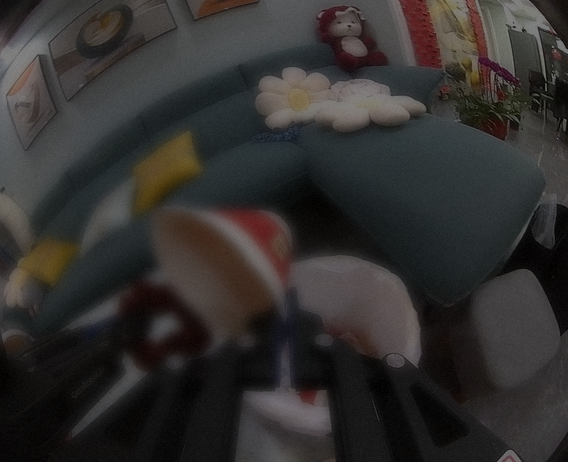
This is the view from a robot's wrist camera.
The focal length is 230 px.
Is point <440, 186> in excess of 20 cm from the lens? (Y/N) Y.
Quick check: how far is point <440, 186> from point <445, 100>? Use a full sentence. Point <440, 186> and point <445, 100> sit about 134.1 cm from each other.
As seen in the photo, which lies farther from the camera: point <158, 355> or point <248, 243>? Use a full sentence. When point <158, 355> and point <248, 243> are compared by camera distance, the farther is point <158, 355>.
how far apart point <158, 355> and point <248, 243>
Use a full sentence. From point <158, 355> to point <248, 243> it is 12.7 cm.
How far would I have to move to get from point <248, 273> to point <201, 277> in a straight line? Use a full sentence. In the real scene, point <248, 273> and point <201, 277> are separated by 2.8 cm, point to point.
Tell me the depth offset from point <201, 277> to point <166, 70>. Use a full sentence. From the viewpoint, point <166, 70> is farther than point <201, 277> by approximately 100.1 cm.
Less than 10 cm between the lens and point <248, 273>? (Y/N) N.
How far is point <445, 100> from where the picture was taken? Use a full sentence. Point <445, 100> has a depth from the camera of 115.4 cm.
